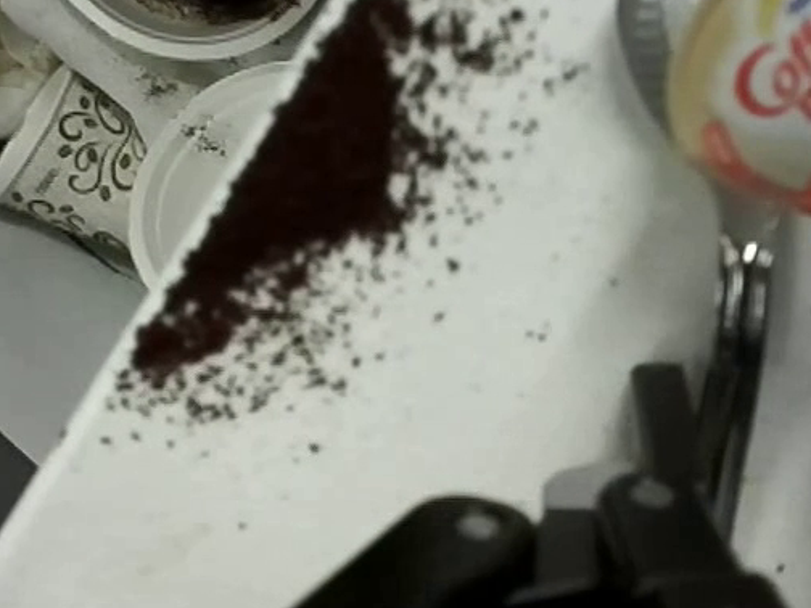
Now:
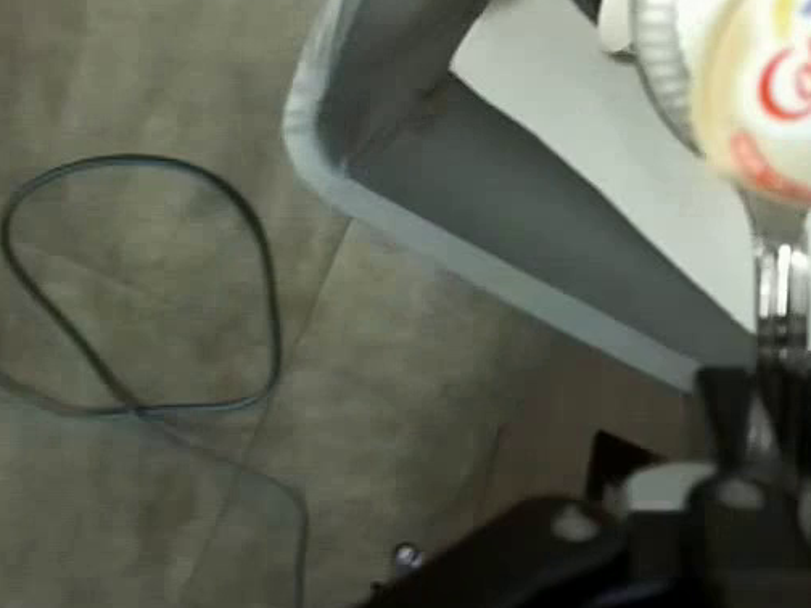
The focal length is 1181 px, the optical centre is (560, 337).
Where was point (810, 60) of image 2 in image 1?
moved
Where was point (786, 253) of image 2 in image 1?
moved
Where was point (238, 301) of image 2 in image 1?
out of view
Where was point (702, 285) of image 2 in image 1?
hidden
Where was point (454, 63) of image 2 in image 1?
out of view
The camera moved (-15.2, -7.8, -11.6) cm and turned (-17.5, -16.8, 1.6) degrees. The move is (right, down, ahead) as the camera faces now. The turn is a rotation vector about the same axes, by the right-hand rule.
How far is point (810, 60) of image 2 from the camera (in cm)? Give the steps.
In image 1: it moved, so can't triangulate
Depth by eye: about 12.5 cm
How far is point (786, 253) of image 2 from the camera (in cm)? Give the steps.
In image 1: it moved, so can't triangulate
Depth by eye: about 16.2 cm
